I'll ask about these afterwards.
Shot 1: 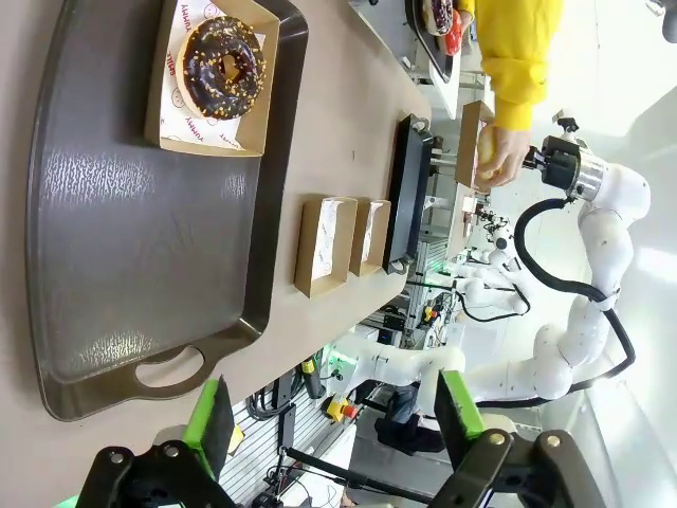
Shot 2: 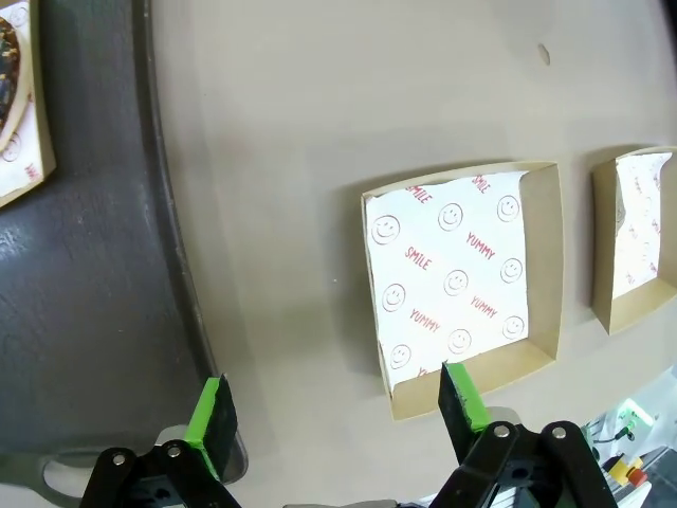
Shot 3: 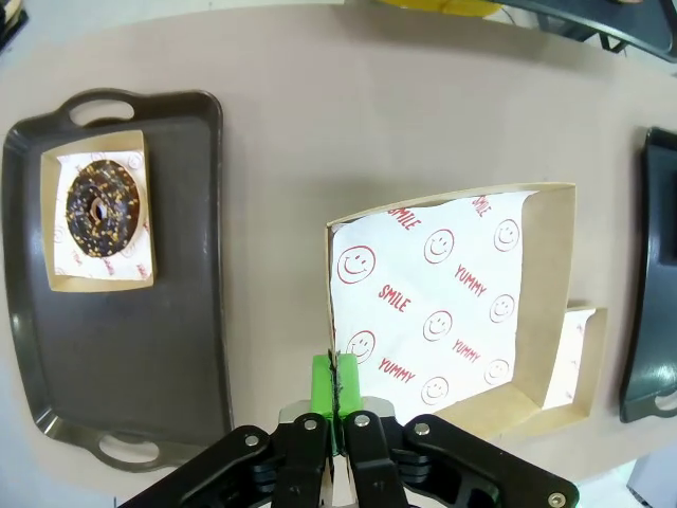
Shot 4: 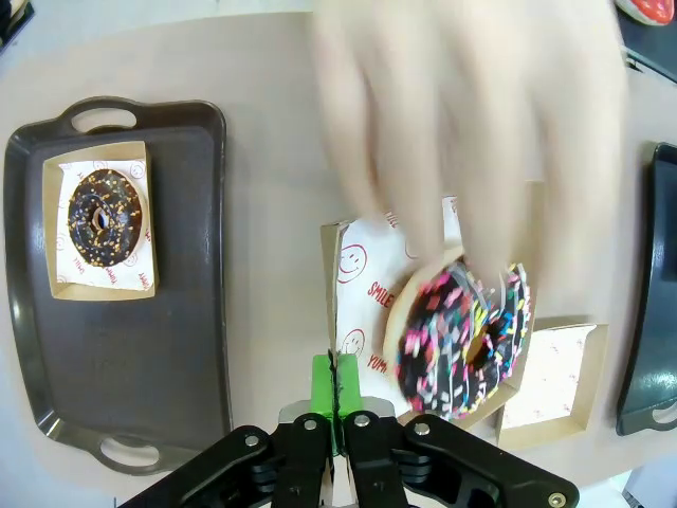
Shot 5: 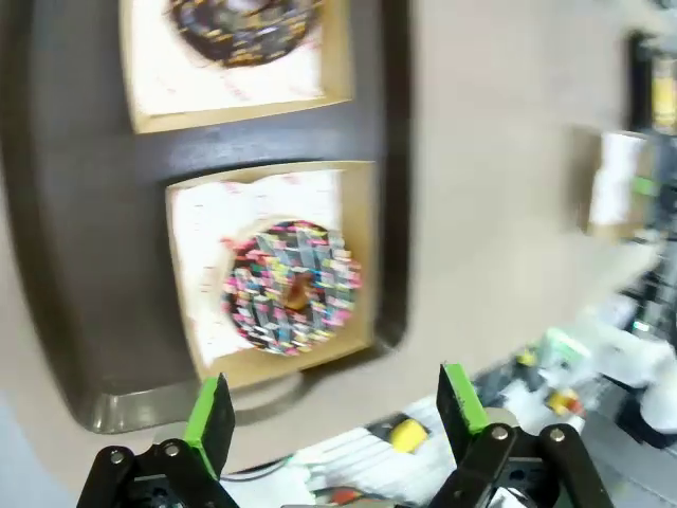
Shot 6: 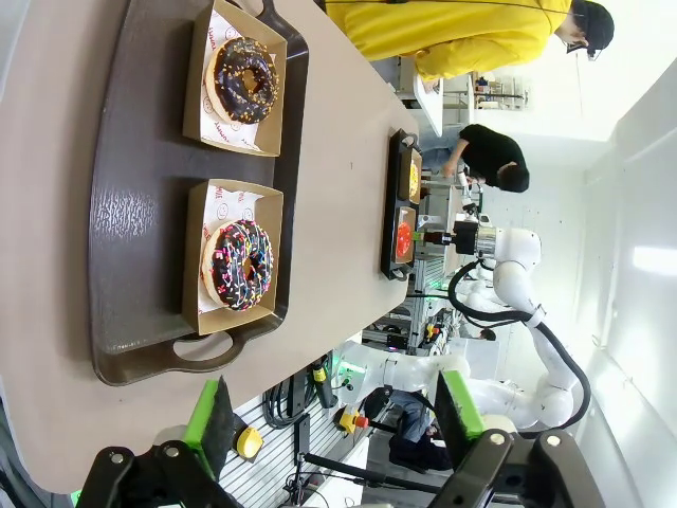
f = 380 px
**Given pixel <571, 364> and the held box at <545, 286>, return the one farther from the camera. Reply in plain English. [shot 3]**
pixel <571, 364>

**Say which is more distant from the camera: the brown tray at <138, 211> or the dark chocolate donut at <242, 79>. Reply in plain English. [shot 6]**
It's the dark chocolate donut.

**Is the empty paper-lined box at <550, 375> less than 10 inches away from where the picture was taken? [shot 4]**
Nope.

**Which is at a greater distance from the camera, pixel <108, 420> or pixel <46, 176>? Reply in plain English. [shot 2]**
That would be pixel <108, 420>.

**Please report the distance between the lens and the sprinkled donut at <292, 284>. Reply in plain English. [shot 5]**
Roughly 9.7 inches from the viewpoint.

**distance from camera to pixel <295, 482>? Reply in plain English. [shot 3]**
3.1 inches from the camera.

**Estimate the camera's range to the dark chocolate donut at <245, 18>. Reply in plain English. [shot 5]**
The camera is 7.3 inches from the dark chocolate donut at <245, 18>.

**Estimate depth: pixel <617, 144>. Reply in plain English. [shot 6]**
Around 137.0 inches.

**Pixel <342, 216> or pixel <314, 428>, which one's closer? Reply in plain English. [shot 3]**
Pixel <314, 428> is nearer.

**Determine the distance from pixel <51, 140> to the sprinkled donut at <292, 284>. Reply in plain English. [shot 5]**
I'd say 7.4 inches.

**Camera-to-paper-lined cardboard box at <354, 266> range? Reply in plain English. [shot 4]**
Maybe 5.7 inches.

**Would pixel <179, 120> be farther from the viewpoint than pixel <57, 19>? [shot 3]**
Nope.

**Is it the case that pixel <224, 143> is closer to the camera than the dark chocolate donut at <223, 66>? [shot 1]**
Nope.

